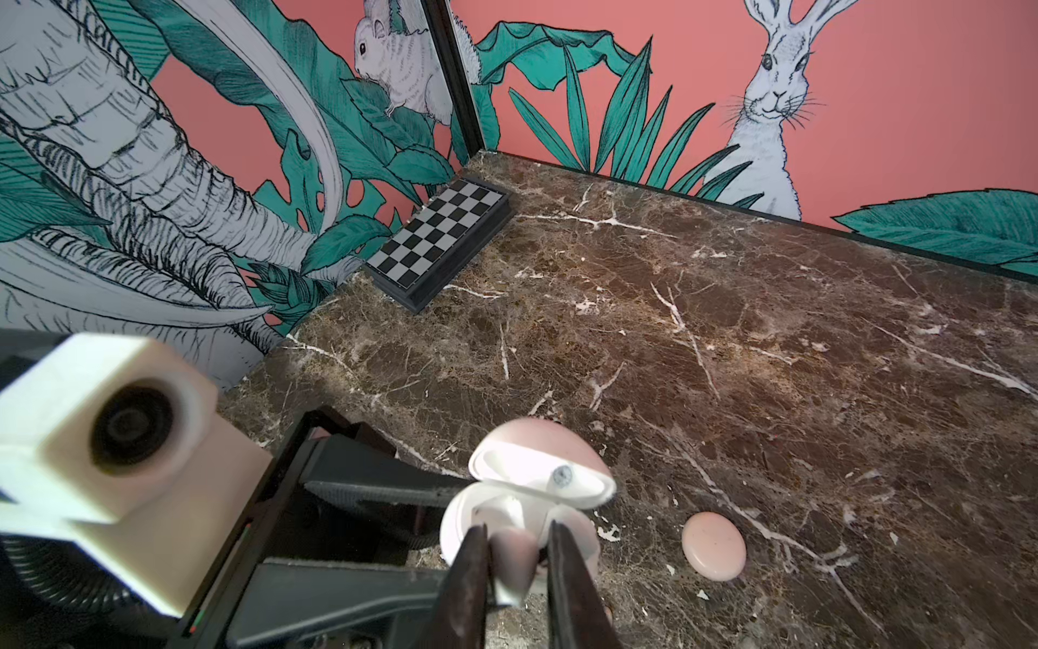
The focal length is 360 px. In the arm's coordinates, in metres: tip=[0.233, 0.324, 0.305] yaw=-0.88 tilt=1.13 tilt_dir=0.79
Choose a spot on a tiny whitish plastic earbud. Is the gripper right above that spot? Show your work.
Tiny whitish plastic earbud: at (514, 566)
Where the gripper would land: (581, 608)
Offset right in the picture ~ -0.001 m
Offset up in the picture ~ -0.003 m
Picture right, in the arm's axes = (cos(yaw), sin(yaw)) = (cos(-0.88), sin(-0.88)) = (0.637, -0.771)
Picture up, in the arm's axes = (-sin(yaw), cos(yaw)) = (0.771, 0.637)
Move = offset right * picture right + offset up * picture up = -0.001 * (0.637, -0.771) + (-0.003) * (0.771, 0.637) = (-0.003, -0.001) m
Goal = tip + move = (0.233, 0.324) + (-0.003, -0.001) = (0.230, 0.323) m
Length of the move = sqrt((-0.003)**2 + (-0.001)**2) = 0.003 m
Lined up (within 0.02 m)? 0.003 < 0.02, so yes
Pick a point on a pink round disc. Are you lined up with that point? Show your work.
Pink round disc: at (714, 554)
Where the gripper would land: (581, 608)
Offset right in the picture ~ 0.116 m
Offset up in the picture ~ 0.031 m
Picture right, in the arm's axes = (cos(yaw), sin(yaw)) = (cos(-0.88), sin(-0.88)) = (0.637, -0.771)
Picture up, in the arm's axes = (-sin(yaw), cos(yaw)) = (0.771, 0.637)
Move = offset right * picture right + offset up * picture up = 0.116 * (0.637, -0.771) + 0.031 * (0.771, 0.637) = (0.098, -0.070) m
Goal = tip + move = (0.233, 0.324) + (0.098, -0.070) = (0.331, 0.254) m
Length of the move = sqrt(0.098**2 + (-0.070)**2) = 0.120 m
Lined up (within 0.02 m)? 0.120 >= 0.02, so no
